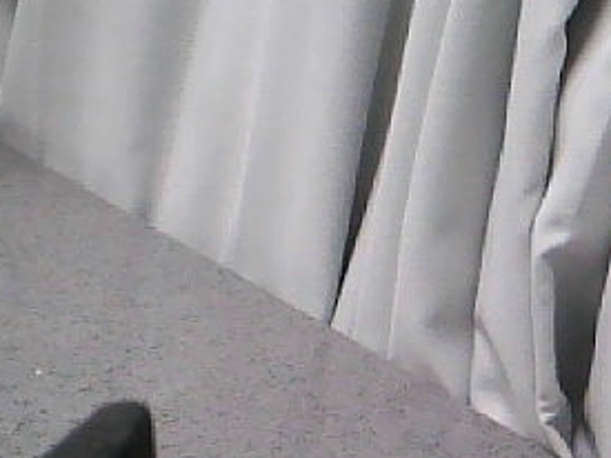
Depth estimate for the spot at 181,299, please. It's about 76.9 centimetres away.
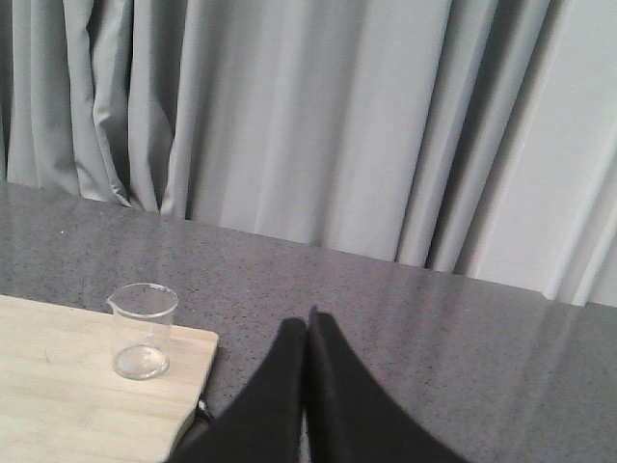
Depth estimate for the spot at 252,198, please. It's about 76.5 centimetres away.
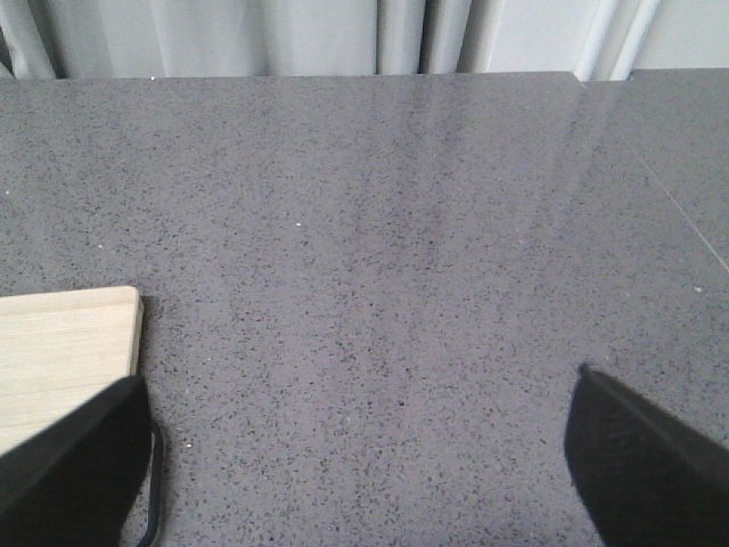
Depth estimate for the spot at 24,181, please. It's about 48.6 centimetres away.
